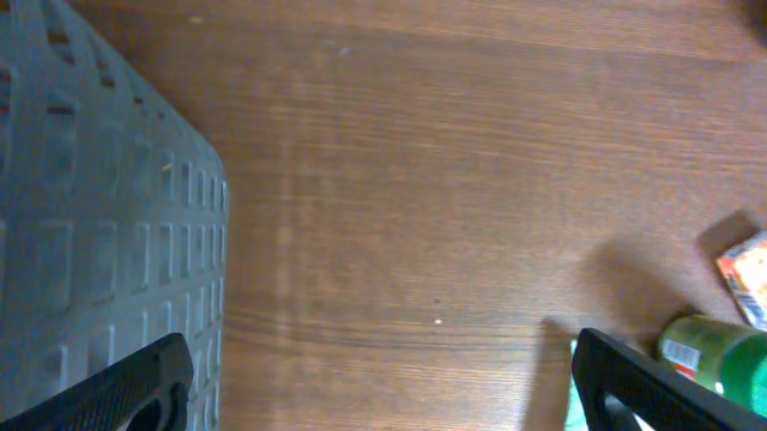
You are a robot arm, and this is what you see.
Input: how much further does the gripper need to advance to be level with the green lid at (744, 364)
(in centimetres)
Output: 11.5
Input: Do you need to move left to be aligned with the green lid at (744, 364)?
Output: Nope.
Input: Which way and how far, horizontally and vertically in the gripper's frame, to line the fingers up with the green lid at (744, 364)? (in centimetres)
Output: right 23.7 and down 12.7
